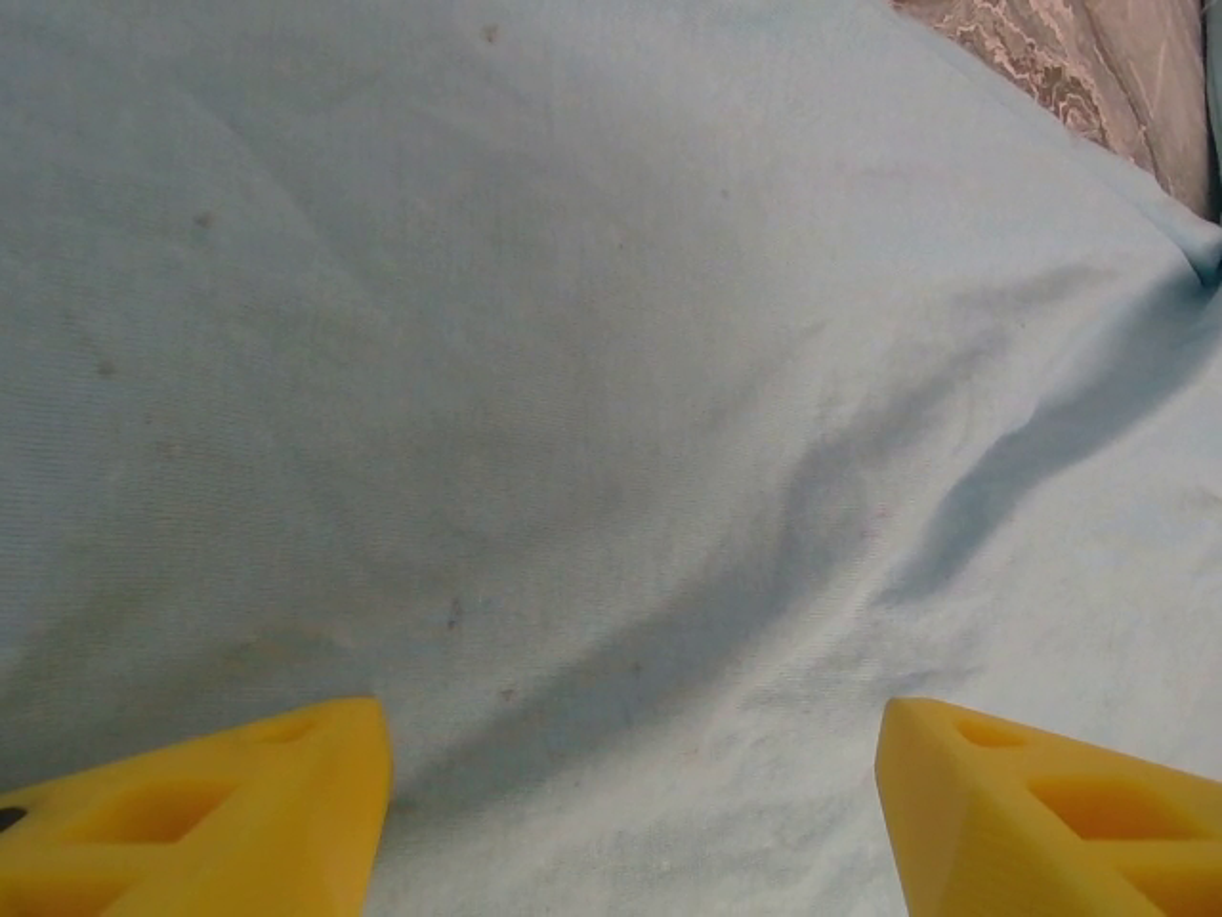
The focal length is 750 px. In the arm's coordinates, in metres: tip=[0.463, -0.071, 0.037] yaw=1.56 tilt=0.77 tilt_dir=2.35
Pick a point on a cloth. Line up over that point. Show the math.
Cloth: at (638, 390)
Going straight down, the gripper lands at: (552, 706)
Gap right in the image ≈ 0.014 m
Gap up in the image ≈ 0.047 m
Image right, in the arm's axes = (cos(yaw), sin(yaw)) = (cos(1.56), sin(1.56)) = (0.011, 1.000)
Image up, in the arm's axes = (-sin(yaw), cos(yaw)) = (-1.000, 0.011)
Move = gap right · image right + gap up · image up = 0.014 · (0.011, 1.000) + 0.047 · (-1.000, 0.011) = (-0.047, 0.015) m
Target = tip + move = (0.463, -0.071) + (-0.047, 0.015) = (0.416, -0.056) m
Length of the move = √((-0.047)² + 0.015²) = 0.049 m
Lined up to begin with (within 0.02 m)? 0.049 ≥ 0.02, so no
